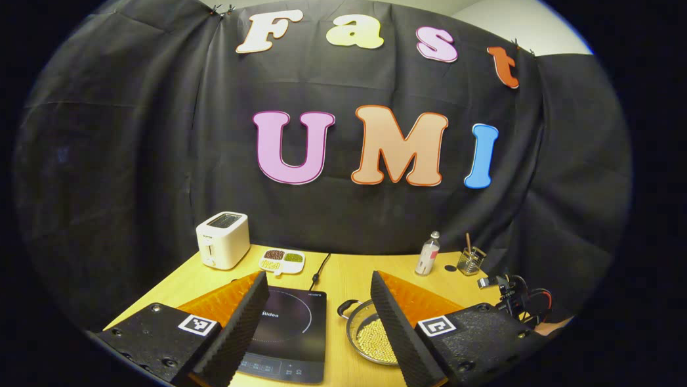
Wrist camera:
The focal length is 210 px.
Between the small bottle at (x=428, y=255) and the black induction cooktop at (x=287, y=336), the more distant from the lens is the small bottle.
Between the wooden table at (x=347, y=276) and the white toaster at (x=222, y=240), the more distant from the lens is the wooden table.
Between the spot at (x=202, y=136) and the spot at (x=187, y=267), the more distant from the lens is the spot at (x=202, y=136).
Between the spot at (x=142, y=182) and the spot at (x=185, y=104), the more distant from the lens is the spot at (x=185, y=104).
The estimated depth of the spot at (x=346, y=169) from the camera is seventy-four centimetres.
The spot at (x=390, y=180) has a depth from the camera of seventy-five centimetres.
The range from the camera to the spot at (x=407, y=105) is sixty-eight centimetres.
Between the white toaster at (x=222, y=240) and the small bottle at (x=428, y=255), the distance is sixty-six centimetres.
